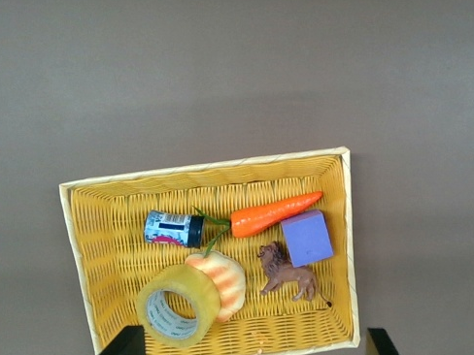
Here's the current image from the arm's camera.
| the tape width (centimetres) | 12.2 |
